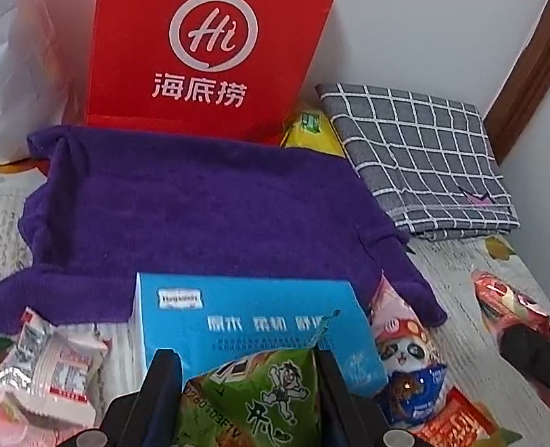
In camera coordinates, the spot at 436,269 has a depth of 46.2 cm.
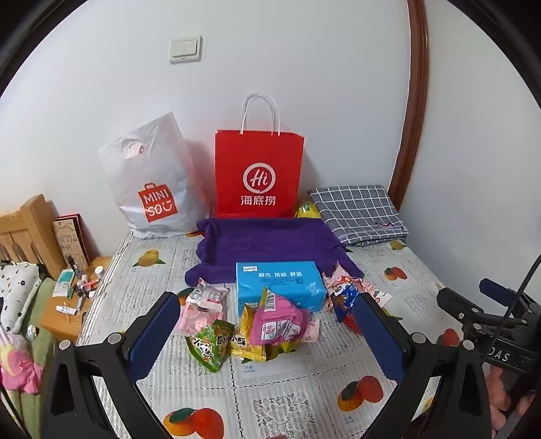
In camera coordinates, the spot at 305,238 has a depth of 57.4 cm.
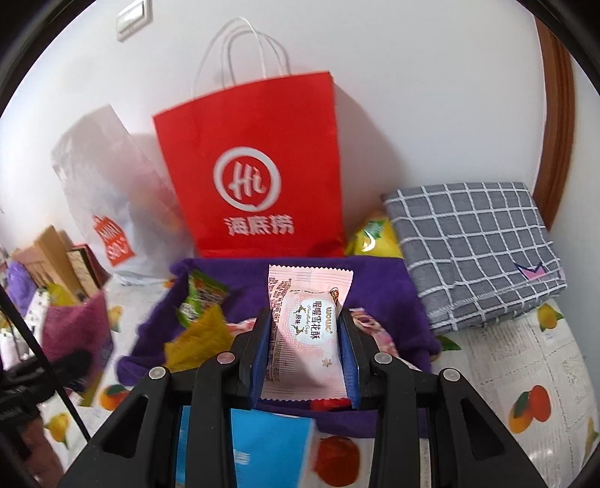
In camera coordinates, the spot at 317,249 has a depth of 31.7 cm.
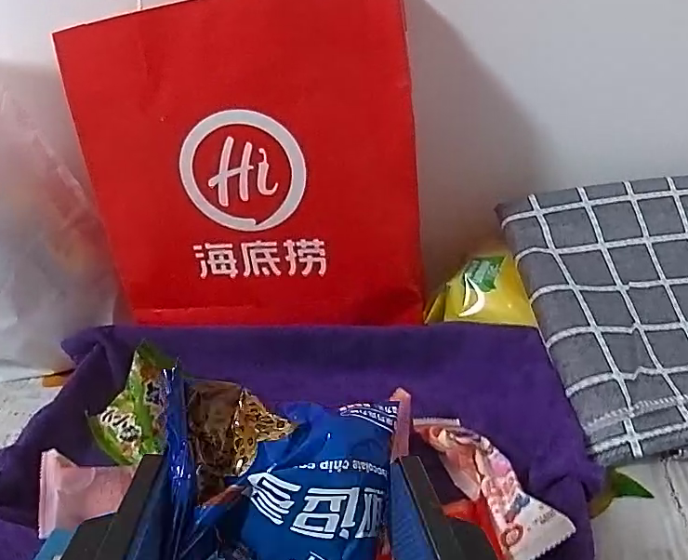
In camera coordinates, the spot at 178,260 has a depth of 40.3 cm.
